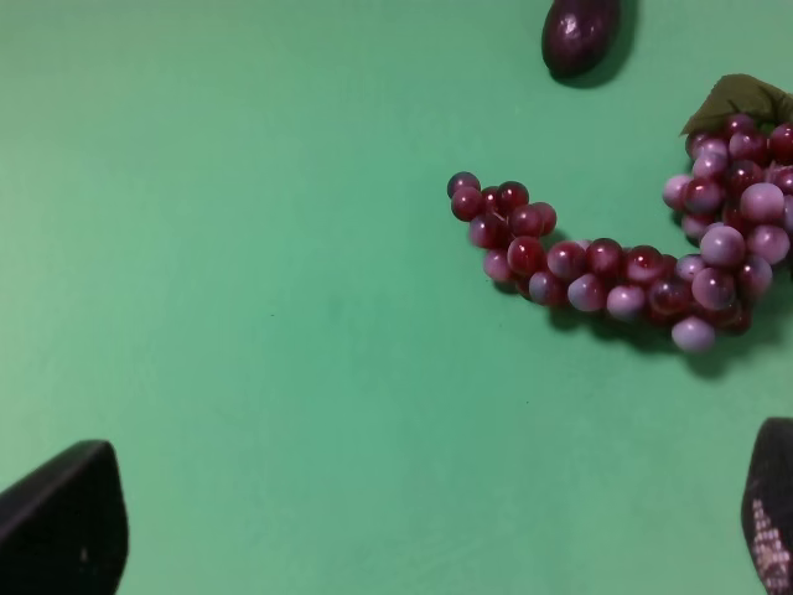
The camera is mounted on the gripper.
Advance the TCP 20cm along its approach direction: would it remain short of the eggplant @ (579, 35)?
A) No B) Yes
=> B
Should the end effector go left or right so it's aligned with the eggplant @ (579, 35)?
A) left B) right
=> B
